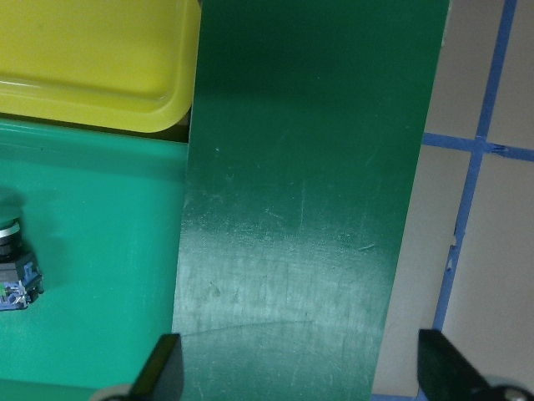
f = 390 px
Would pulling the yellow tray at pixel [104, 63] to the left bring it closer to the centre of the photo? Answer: No.
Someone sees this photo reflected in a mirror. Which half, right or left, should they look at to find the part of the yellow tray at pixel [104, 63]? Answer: Right.
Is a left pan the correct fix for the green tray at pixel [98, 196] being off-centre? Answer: Yes.
